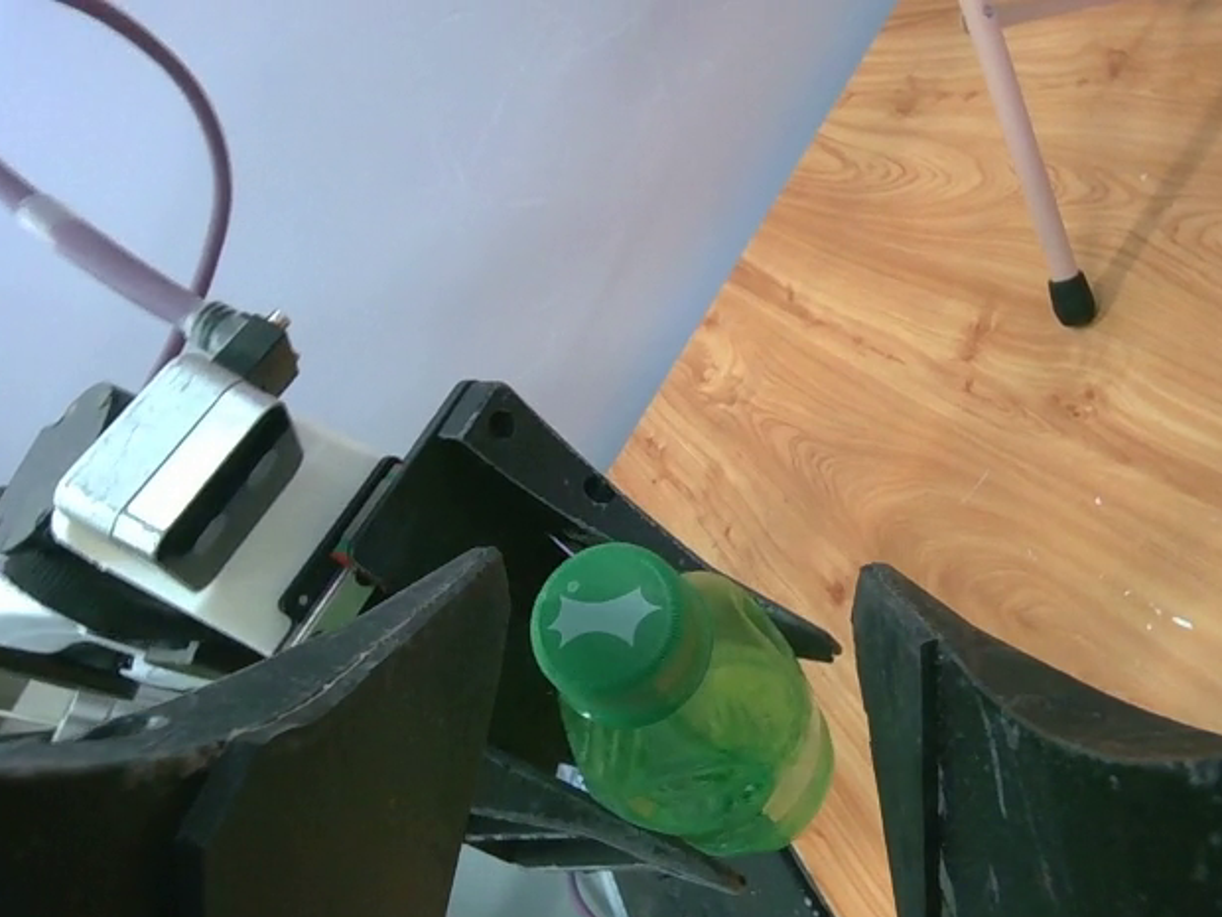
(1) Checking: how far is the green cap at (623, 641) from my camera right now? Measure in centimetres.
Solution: 14.7
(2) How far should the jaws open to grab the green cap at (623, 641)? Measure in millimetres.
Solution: 28
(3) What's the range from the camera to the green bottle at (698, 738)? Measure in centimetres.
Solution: 16.6
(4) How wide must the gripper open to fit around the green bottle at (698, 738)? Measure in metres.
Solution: 0.053
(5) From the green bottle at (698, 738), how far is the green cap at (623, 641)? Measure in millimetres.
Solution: 32
